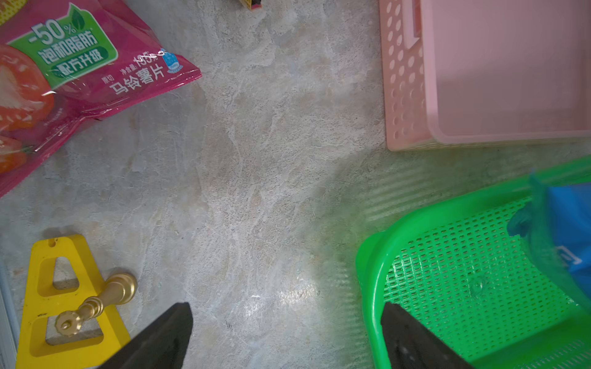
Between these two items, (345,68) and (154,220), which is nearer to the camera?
(154,220)

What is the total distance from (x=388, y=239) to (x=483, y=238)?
202 millimetres

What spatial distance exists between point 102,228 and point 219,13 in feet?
0.835

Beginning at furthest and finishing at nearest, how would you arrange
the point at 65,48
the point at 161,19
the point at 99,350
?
1. the point at 161,19
2. the point at 99,350
3. the point at 65,48

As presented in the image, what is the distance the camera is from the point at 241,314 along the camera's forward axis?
23.5cm

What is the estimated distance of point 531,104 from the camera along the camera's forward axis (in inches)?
10.86

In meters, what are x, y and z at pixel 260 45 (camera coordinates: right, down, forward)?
(-0.032, -0.157, 0.237)

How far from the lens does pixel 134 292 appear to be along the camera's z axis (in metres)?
0.215

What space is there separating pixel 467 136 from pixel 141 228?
12.75 inches

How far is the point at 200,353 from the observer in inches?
9.03

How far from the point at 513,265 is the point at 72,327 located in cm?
46.8

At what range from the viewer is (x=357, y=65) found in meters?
0.250

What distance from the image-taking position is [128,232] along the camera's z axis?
221 millimetres

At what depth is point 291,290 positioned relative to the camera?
9.50 inches

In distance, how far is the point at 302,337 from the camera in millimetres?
243

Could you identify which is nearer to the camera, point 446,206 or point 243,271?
point 446,206

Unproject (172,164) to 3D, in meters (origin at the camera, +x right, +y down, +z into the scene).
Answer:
(-0.127, -0.027, 0.227)
